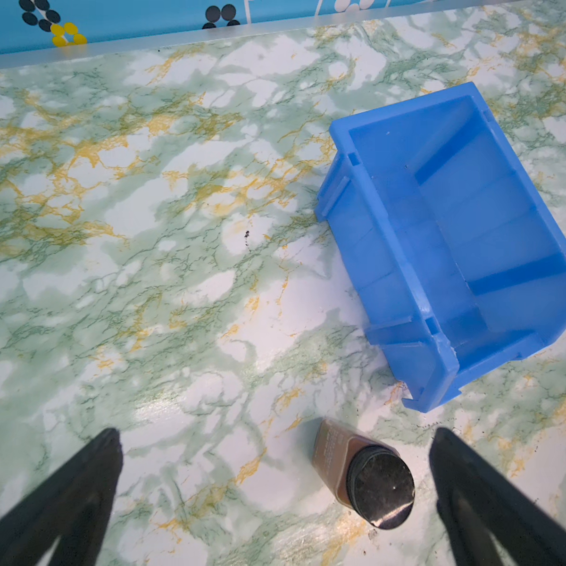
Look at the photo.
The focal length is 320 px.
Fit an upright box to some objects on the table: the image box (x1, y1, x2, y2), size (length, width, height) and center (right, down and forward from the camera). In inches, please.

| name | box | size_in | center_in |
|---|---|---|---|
| brown bottle with black cap | [312, 419, 415, 529] | [1.9, 1.7, 4.0] | [2.1, 5.2, 10.4] |

